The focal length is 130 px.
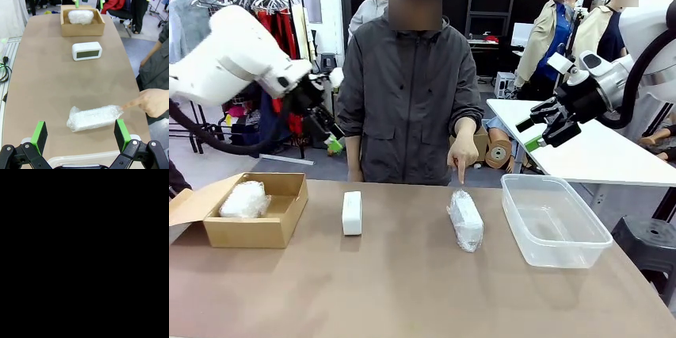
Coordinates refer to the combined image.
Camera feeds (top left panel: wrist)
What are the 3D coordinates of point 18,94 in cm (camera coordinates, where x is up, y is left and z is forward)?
(-4.2, 28.2, 49.9)

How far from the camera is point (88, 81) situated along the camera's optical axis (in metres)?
0.561

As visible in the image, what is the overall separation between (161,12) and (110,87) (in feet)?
13.953

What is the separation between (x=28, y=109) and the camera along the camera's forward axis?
47.1 centimetres

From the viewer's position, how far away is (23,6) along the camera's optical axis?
5.535 feet

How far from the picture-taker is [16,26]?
5.457 ft

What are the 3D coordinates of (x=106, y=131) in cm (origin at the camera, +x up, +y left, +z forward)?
(-17.8, -8.6, 46.1)

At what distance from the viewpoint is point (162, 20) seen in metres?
2.524

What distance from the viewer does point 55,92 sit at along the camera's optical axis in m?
0.521

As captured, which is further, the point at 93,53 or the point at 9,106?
the point at 93,53

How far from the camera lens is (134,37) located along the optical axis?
7.213 feet

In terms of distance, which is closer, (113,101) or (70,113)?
(70,113)

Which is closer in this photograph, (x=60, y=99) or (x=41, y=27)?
(x=60, y=99)

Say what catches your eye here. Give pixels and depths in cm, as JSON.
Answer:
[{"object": "wrapped clock", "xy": [94, 118], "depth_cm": 40.5}]

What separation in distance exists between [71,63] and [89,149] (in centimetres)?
38.5

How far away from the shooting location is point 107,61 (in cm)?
63.3

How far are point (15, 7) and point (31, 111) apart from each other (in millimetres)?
1696

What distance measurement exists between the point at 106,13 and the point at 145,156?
240.4 cm
